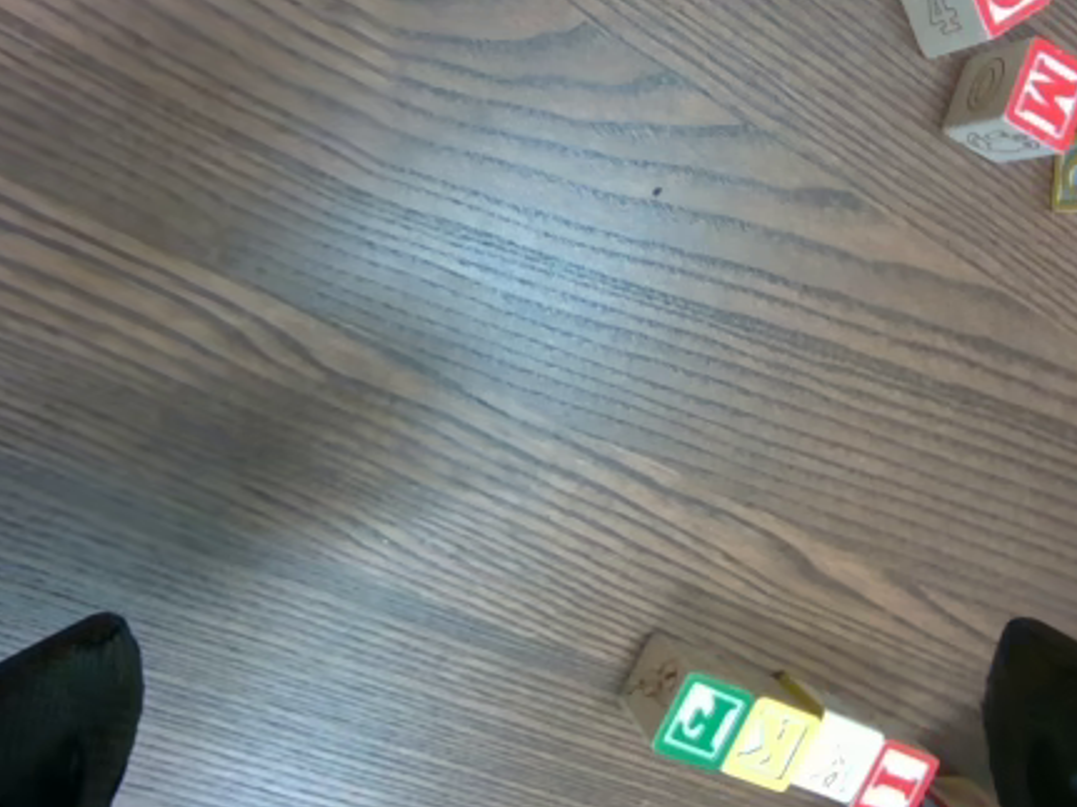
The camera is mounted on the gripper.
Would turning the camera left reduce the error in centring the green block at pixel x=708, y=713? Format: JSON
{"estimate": "no"}
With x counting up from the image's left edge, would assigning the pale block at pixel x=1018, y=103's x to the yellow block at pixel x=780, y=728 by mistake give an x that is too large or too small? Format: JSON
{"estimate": "too large"}
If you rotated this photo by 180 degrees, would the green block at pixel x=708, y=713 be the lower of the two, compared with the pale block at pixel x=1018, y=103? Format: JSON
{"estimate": "no"}
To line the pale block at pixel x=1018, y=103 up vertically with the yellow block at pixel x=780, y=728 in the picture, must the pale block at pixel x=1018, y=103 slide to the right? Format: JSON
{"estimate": "no"}
